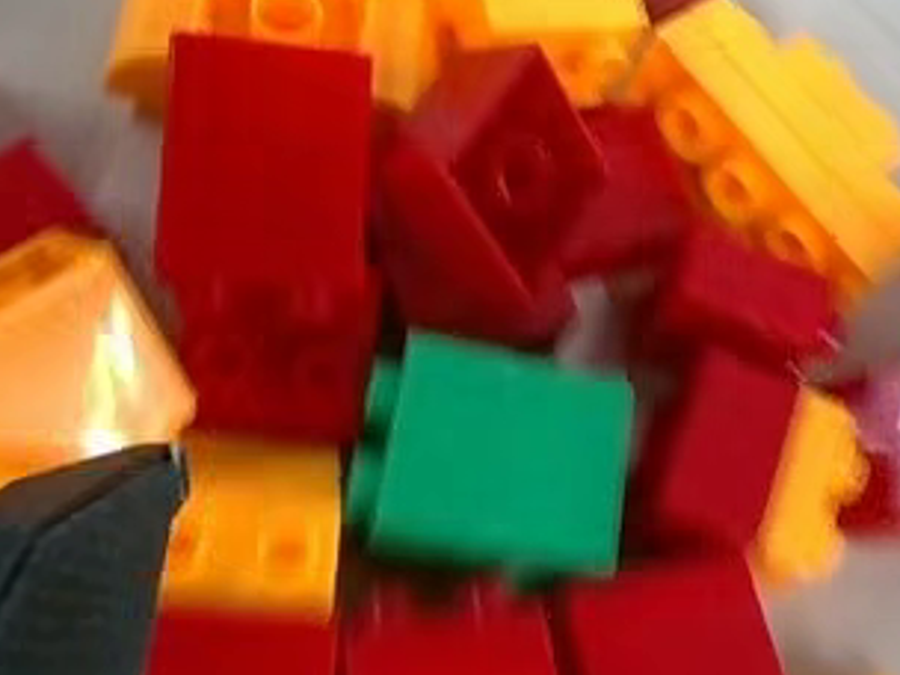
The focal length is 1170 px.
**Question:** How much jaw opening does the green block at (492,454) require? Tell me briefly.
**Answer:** I'd put it at 1.5 in.

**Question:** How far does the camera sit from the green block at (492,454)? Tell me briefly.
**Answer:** I'd estimate 6.6 in.

